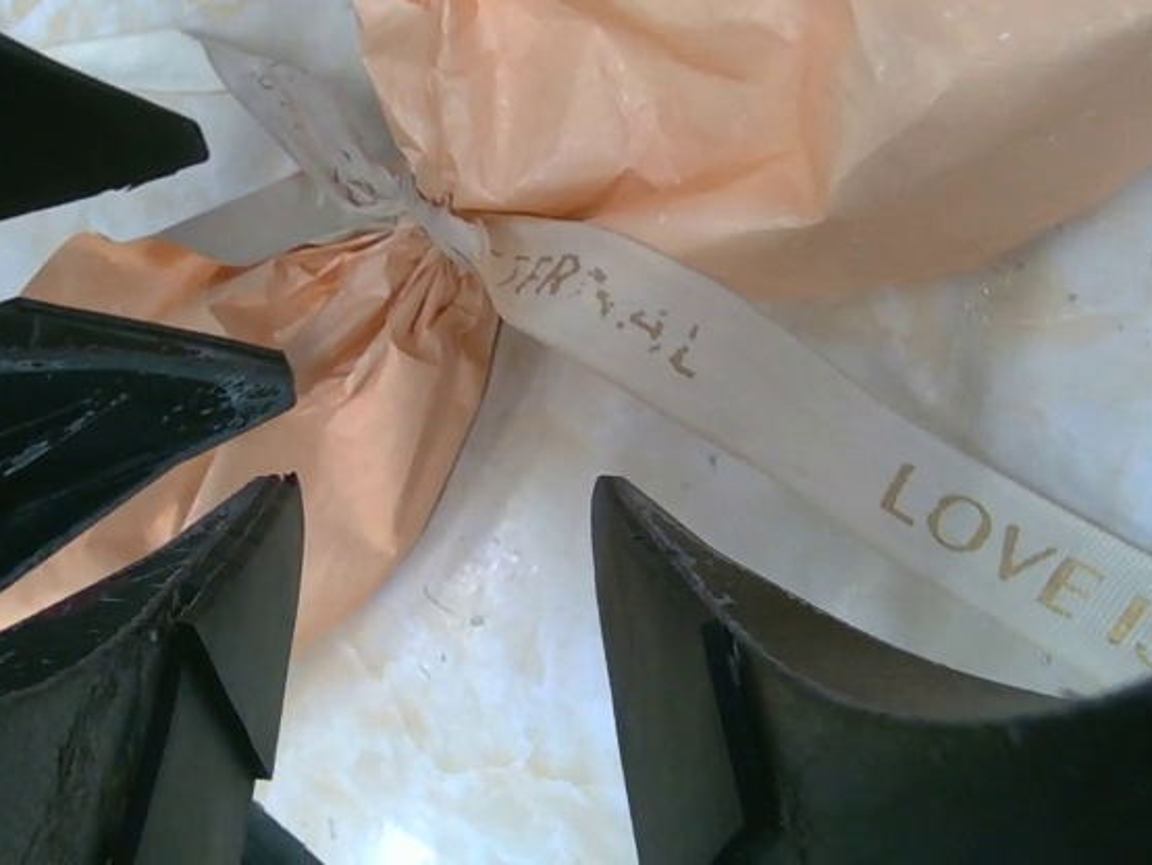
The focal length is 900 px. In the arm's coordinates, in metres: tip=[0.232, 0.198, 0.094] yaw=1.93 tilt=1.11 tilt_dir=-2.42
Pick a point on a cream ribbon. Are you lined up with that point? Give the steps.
Cream ribbon: pixel (589, 292)
Spot straight below the gripper: (642, 494)
Gap right in the picture ≈ 0.021 m (measured parallel to the ground, though from here the point appears left of the landing spot)
Gap up in the picture ≈ 0.035 m
Picture right, in the arm's axes = (cos(yaw), sin(yaw)) = (cos(1.93), sin(1.93)) = (-0.352, 0.936)
Picture up, in the arm's axes = (-sin(yaw), cos(yaw)) = (-0.936, -0.352)
Move = gap right · picture right + gap up · picture up = 0.021 · (-0.352, 0.936) + 0.035 · (-0.936, -0.352) = (-0.040, 0.007) m
New position = tip + move = (0.232, 0.198) + (-0.040, 0.007) = (0.192, 0.205) m
Distance to move = √((-0.040)² + 0.007²) = 0.041 m
Lined up (within 0.02 m)? 0.041 ≥ 0.02, so no
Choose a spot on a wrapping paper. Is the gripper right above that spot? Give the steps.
Wrapping paper: pixel (816, 73)
Spot straight below the gripper: (642, 494)
Gap right in the picture ≈ 0.060 m
Gap up in the picture ≈ 0.063 m
Picture right, in the arm's axes = (cos(yaw), sin(yaw)) = (cos(1.93), sin(1.93)) = (-0.352, 0.936)
Picture up, in the arm's axes = (-sin(yaw), cos(yaw)) = (-0.936, -0.352)
Move = gap right · picture right + gap up · picture up = 0.060 · (-0.352, 0.936) + 0.063 · (-0.936, -0.352) = (-0.080, 0.034) m
New position = tip + move = (0.232, 0.198) + (-0.080, 0.034) = (0.152, 0.232) m
Distance to move = √((-0.080)² + 0.034²) = 0.087 m
Lined up (within 0.02 m)? 0.087 ≥ 0.02, so no
